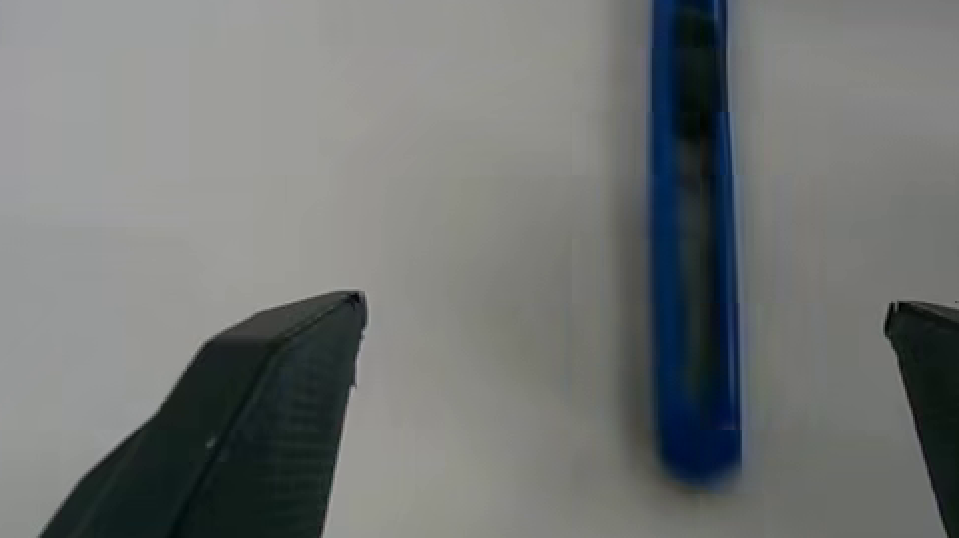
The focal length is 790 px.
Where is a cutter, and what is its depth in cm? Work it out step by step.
Location: (694, 194)
Edges: (649, 192), (732, 189)
Size in pixels = sqrt((732 - 649)^2 + (192 - 189)^2) = 83 px
Actual size ≈ 1.7 cm
Depth = focal length * actual size / size in pixels = 790 * 1.7 / 83 = 16.2 cm
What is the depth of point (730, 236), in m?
0.16
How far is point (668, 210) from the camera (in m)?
0.16
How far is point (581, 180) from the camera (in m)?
0.16
